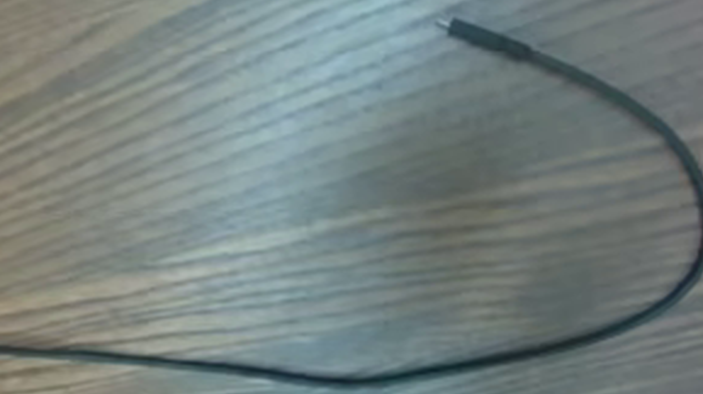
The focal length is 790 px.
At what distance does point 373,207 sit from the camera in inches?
14.61

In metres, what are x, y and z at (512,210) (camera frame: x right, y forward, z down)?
(0.069, 0.368, 0.006)

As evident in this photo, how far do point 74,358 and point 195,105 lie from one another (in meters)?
0.144

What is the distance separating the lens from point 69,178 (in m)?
0.377

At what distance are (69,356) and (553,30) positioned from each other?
0.909 feet

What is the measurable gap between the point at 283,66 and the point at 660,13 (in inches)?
6.35

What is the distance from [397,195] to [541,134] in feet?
0.221

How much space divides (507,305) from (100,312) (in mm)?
195

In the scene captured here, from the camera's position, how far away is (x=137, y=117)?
37.2cm

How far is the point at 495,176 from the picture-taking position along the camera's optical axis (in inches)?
14.41

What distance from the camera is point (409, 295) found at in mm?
375

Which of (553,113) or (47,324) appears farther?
(47,324)

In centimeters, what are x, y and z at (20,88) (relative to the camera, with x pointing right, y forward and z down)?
(-16.5, 37.3, -5.4)

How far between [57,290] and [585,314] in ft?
0.825

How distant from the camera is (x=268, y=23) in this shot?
0.363 m

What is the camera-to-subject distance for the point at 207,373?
38.5cm

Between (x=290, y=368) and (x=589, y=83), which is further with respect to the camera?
(x=290, y=368)

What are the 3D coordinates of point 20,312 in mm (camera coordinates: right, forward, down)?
(-171, 388, 60)

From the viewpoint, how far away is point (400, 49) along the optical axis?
0.361 meters

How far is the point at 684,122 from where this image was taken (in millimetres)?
359
